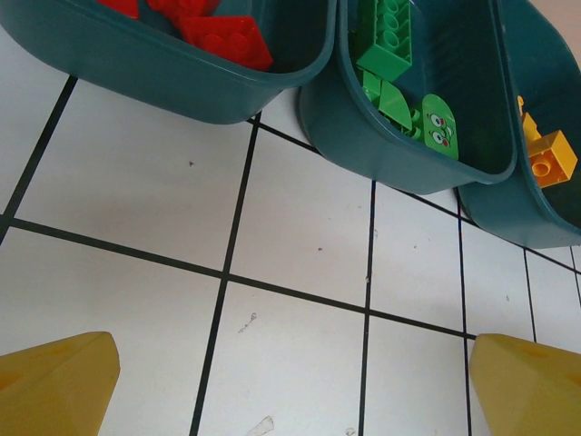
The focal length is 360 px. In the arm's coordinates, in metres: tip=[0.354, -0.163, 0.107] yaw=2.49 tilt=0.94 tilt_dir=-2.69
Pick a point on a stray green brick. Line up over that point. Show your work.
Stray green brick: at (382, 45)
Going straight down, the gripper lands at: (185, 349)
Offset right in the picture ≈ 0.091 m
Offset up in the picture ≈ 0.185 m
Picture right, in the arm's axes = (cos(yaw), sin(yaw)) = (cos(2.49), sin(2.49)) = (-0.795, 0.606)
Picture up, in the arm's axes = (-sin(yaw), cos(yaw)) = (-0.606, -0.795)
Move = offset right × picture right + offset up × picture up = 0.091 × (-0.795, 0.606) + 0.185 × (-0.606, -0.795) = (-0.184, -0.092) m
New position = tip + move = (0.354, -0.163) + (-0.184, -0.092) = (0.170, -0.255) m
Length of the move = √((-0.184)² + (-0.092)²) = 0.206 m
Already lined up (within 0.02 m)? 0.206 ≥ 0.02, so no
